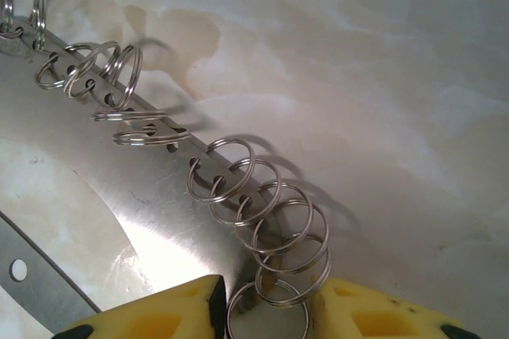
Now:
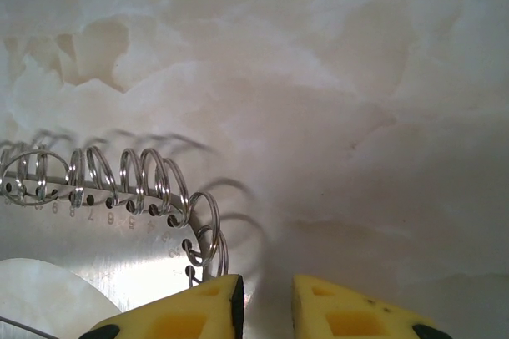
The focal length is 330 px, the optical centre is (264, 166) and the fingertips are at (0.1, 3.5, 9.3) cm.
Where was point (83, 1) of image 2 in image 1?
out of view
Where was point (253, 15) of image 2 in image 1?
[373, 78]
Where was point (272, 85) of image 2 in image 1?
[373, 157]
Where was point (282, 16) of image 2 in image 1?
[405, 92]
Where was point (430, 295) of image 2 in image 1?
out of view
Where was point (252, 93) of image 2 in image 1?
[348, 157]
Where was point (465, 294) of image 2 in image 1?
out of view
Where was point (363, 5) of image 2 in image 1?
[492, 115]
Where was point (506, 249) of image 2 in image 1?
out of view
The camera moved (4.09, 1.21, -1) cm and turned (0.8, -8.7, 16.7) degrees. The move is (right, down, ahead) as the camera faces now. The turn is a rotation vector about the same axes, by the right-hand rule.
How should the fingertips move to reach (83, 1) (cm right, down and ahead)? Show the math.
Match in image 1: out of view, so can't triangulate
Depth ≈ 13.1 cm
Right of the camera ≈ -7.3 cm
Down from the camera ≈ -6.7 cm
From the fingertips = (right, down, depth) - fingertips = (-7.3, -6.7, 13.1) - (0.1, 3.5, 9.3) = (-7.4, -10.2, 3.8) cm
If I closed now, would that point be between the fingertips? no
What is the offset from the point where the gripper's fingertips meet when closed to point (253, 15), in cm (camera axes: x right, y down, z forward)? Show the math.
Match in image 1: (373, 78)
Lens distortion: small
Corrected for the turn = (373, 78) rotated by (-0.8, 8.7, -16.7) degrees = (399, 41)
Shift in x = 399 - 253 = 146 px
Pixels from centre = 399 - 264 = 135 px
Depth = (focal length · move right - pixels from centre · move ahead) / shift = (330 · 4.09 - 135 · (-1)) / 146 = (1349.7 - (-135)) / 146 = 1484.7 / 146 = 10.2 cm
Right of the camera = (x - centre x) · depth / focal length = (253 - 264) · 10.2 / 330 = -0.3 cm
Down from the camera = (y - centre y) · depth / focal length = (15 - 166) · 10.2 / 330 = -4.7 cm
From the fingertips = (right, down, depth) - fingertips = (-0.3, -4.7, 10.2) - (0.1, 3.5, 9.3) = (-0.4, -8.2, 0.9) cm
If I closed now, would that point be between the fingertips? no
